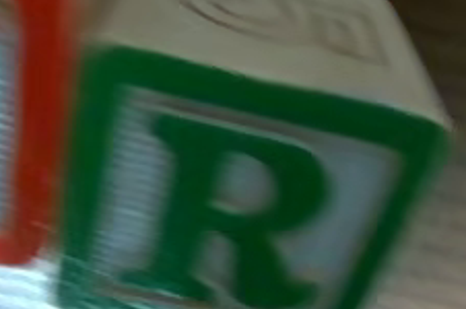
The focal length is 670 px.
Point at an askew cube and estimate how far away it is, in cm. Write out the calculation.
Location: (260, 130)
Edges: (75, 116), (425, 186)
Apparent size = √((425 − 75)² + (186 − 116)²) = 357 px
Real size ≈ 3.0 cm
Distance from the camera = focal length × real size / apparent size = 670 × 3.0 / 357 = 5.6 cm
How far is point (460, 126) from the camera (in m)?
0.089
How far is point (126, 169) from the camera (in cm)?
5.6
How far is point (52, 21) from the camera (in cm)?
4.9
